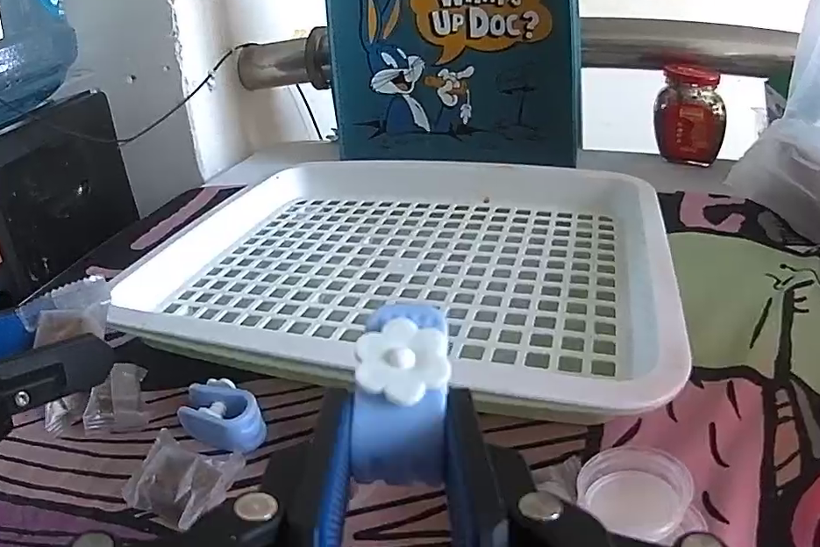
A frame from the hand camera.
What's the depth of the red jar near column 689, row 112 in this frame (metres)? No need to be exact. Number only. 0.48
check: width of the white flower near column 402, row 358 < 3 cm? Yes
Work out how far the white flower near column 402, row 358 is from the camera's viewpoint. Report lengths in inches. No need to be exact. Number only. 5
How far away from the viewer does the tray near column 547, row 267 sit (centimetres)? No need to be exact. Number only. 32
